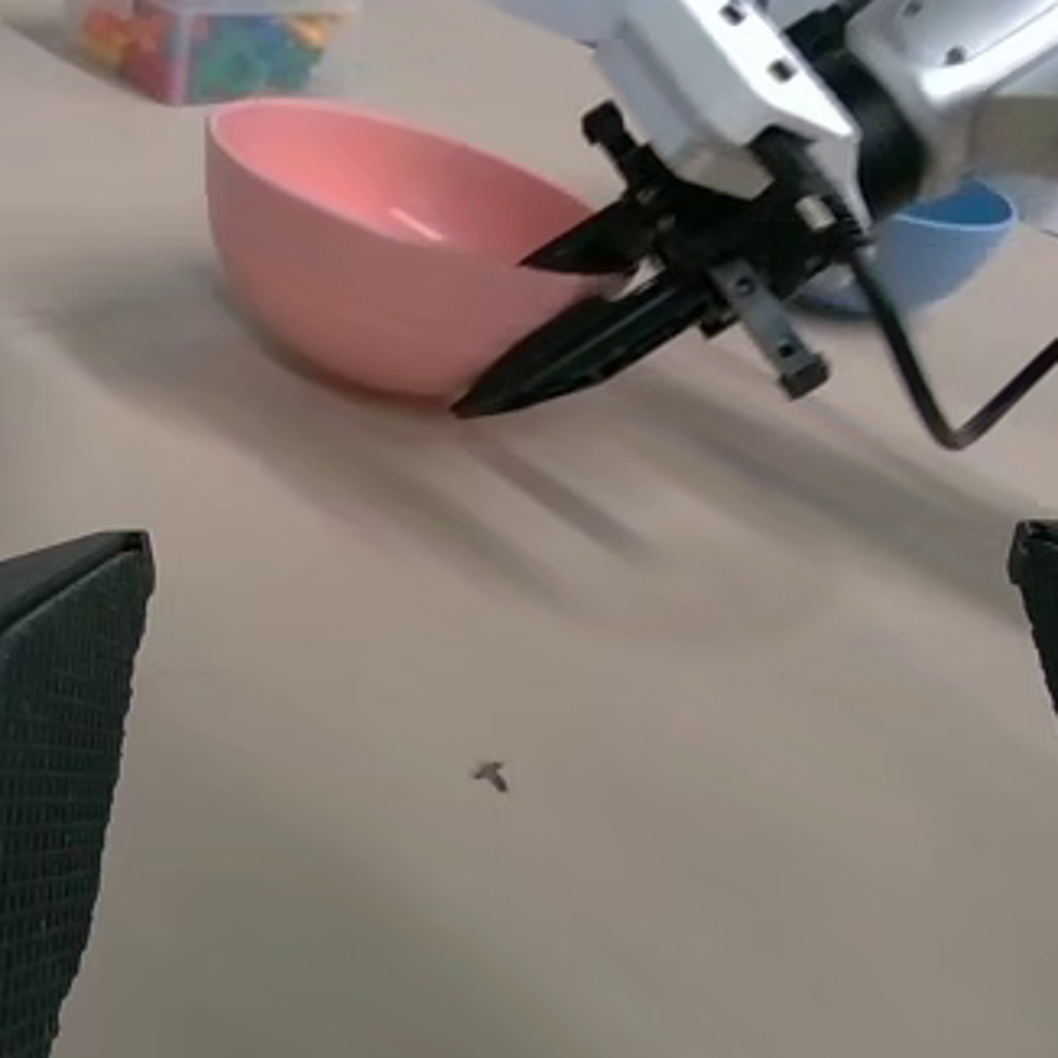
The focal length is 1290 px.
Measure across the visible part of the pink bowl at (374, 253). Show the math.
Physical size ≈ 10.9 cm
Endpoints: (206, 197), (557, 314)
Apparent size = √((557 - 206)² + (314 - 197)²) = 370 px
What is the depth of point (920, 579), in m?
0.358
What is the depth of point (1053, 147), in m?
0.330
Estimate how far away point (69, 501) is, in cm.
31.6
